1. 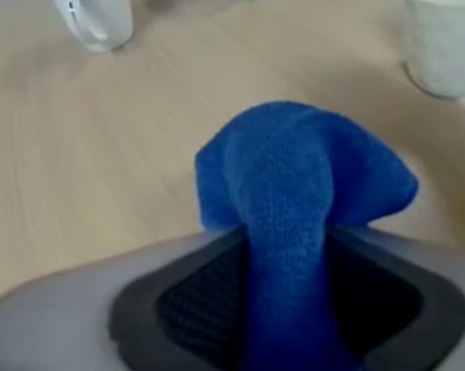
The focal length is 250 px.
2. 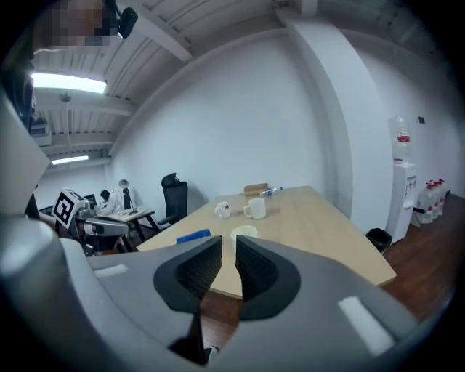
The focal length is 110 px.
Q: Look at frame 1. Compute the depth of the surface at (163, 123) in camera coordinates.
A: It's 18.6 cm away.
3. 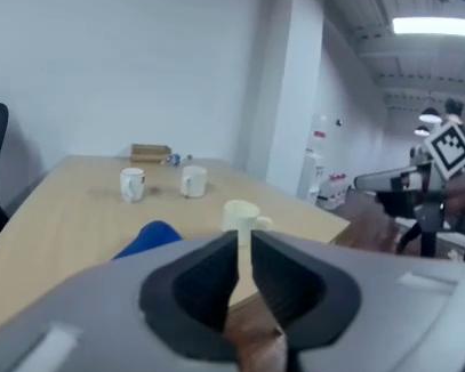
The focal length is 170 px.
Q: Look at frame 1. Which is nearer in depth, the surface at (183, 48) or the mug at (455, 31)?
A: That would be the mug at (455, 31).
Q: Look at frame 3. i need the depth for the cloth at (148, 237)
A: It's 31.2 cm away.
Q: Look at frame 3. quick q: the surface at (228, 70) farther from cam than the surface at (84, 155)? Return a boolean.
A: True
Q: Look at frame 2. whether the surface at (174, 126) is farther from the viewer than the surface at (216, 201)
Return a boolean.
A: True
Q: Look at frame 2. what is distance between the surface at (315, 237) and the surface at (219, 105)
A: About 136.7 cm, straight-line.
